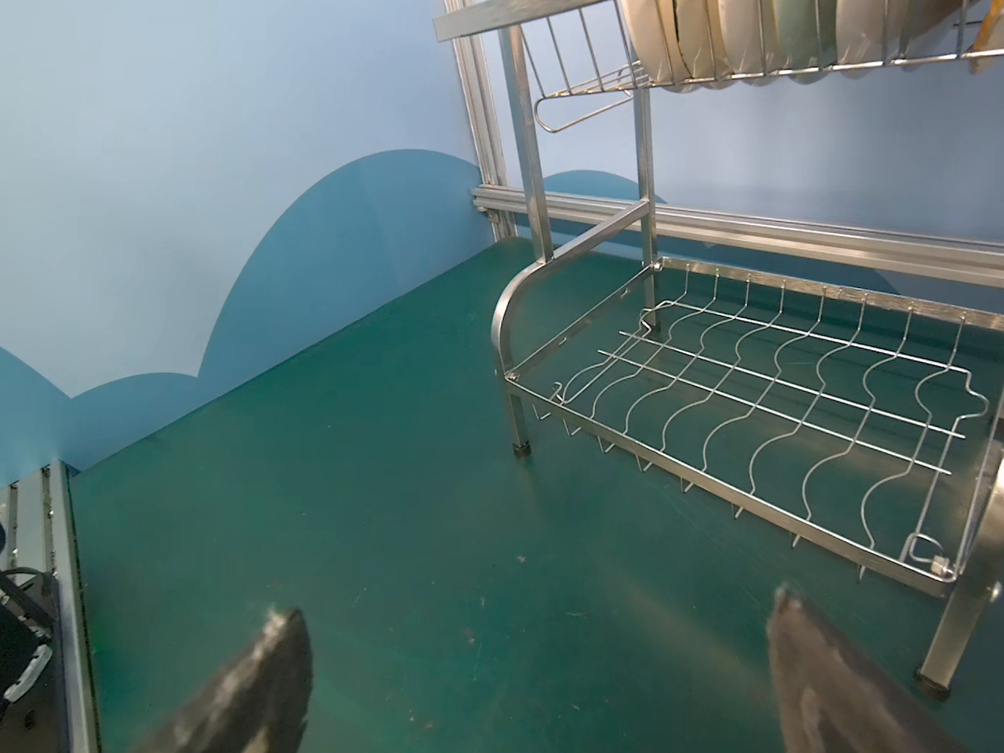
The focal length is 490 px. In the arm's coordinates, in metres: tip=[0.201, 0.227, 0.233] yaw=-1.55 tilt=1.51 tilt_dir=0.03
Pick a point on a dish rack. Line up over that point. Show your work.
Dish rack: pixel (857, 413)
Where the gripper would land: below the image
Offset right in the image ~ 0.257 m
Offset up in the image ~ 0.293 m
Image right, in the arm's axes = (cos(yaw), sin(yaw)) = (cos(-1.55), sin(-1.55)) = (0.021, -1.000)
Image up, in the arm's axes = (-sin(yaw), cos(yaw)) = (1.000, 0.021)
Move = offset right * image right + offset up * image up = 0.257 * (0.021, -1.000) + 0.293 * (1.000, 0.021) = (0.298, -0.251) m
Goal = tip + move = (0.201, 0.227) + (0.298, -0.251) = (0.499, -0.024) m
Distance to move = sqrt(0.298**2 + (-0.251)**2) = 0.390 m
Lined up before the move (within 0.02 m)? 0.390 >= 0.02, so no
